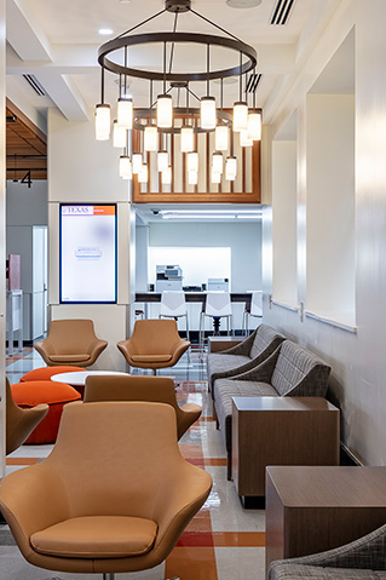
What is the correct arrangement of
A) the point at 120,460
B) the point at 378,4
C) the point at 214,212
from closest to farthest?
the point at 120,460
the point at 378,4
the point at 214,212

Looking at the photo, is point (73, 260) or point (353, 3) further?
point (73, 260)

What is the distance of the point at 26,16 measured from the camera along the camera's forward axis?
6.60 meters

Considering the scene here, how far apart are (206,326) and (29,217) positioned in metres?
4.14

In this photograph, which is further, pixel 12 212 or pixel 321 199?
pixel 12 212

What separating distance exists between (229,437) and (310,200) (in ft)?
9.19

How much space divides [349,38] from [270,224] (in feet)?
18.4

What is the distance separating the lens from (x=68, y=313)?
11.5 metres

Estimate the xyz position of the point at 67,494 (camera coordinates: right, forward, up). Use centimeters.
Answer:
(-58, 394, -93)

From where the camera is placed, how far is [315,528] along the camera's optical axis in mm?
3225

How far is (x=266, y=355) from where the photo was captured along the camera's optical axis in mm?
7859

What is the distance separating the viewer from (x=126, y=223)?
11.5 metres

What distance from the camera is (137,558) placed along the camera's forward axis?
340 cm

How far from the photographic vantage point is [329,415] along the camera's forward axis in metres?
5.08

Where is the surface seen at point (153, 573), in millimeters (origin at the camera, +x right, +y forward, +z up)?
(-196, 4242, -1385)

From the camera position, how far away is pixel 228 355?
9.65 m

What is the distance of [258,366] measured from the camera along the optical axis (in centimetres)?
773

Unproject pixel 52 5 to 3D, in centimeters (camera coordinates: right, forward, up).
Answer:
(-121, 705, 244)

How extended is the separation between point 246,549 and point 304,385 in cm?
157

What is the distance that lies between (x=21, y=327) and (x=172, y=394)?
10.3m

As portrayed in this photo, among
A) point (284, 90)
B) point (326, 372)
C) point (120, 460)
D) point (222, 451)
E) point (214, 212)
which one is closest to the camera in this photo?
point (120, 460)

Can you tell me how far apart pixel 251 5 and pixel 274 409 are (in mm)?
3670

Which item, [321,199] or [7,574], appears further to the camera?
[321,199]
